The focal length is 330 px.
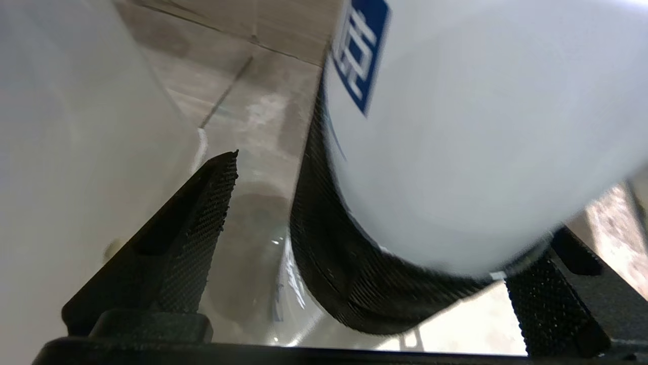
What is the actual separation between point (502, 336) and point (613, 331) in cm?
17.1

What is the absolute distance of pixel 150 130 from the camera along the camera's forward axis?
204 mm

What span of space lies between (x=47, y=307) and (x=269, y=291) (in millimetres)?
120

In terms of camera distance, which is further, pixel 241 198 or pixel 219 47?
pixel 219 47

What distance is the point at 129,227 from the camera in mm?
201

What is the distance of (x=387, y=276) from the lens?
7.4cm

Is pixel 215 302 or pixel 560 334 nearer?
pixel 560 334

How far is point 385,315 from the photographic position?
87 millimetres

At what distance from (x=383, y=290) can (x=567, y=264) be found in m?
0.05

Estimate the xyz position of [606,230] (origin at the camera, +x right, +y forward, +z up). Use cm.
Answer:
(22.6, 25.6, -4.0)

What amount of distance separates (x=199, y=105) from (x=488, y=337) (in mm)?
302

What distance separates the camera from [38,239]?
143 millimetres

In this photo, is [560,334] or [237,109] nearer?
[560,334]

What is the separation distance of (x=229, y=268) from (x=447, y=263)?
7.51 inches

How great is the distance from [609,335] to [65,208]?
19.9 cm

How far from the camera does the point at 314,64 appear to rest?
1.254 ft

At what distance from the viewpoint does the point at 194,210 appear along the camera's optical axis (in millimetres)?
89

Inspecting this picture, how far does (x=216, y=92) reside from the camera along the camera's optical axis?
1.074 feet

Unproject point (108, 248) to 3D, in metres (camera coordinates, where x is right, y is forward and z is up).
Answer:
(-0.121, 0.184, -0.038)

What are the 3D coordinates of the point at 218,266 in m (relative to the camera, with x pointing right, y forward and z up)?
(-0.072, 0.227, -0.060)

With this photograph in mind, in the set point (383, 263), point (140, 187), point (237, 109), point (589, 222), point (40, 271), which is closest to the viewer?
point (383, 263)

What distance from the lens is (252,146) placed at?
296 millimetres

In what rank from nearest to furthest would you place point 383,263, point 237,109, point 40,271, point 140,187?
point 383,263, point 40,271, point 140,187, point 237,109
